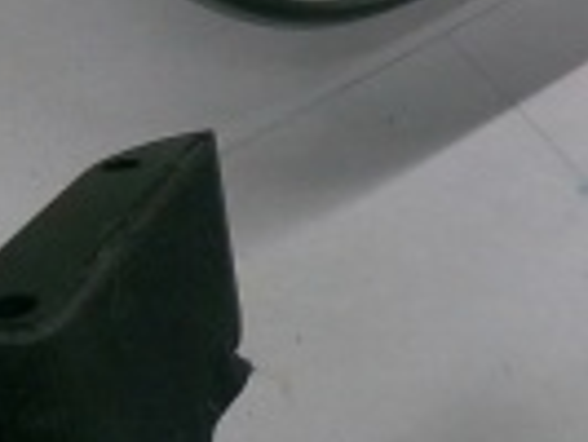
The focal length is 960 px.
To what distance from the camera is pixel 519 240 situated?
157 millimetres

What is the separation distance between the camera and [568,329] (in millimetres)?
147

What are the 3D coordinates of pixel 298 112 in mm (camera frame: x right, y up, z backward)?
(2, 19, -178)

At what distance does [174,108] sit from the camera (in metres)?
0.18

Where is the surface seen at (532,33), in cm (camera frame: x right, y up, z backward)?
(4.5, 3.6, -18.1)

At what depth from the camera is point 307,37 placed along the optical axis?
188 mm

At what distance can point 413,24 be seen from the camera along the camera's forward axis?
186 mm

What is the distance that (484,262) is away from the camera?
156 millimetres

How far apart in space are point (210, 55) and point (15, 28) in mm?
37

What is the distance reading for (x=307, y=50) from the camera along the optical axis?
0.610 ft

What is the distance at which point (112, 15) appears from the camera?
19.7 cm

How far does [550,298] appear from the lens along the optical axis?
15.1cm

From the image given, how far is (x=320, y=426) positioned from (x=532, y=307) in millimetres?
38

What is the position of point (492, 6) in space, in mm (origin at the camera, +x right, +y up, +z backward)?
(39, 42, -186)
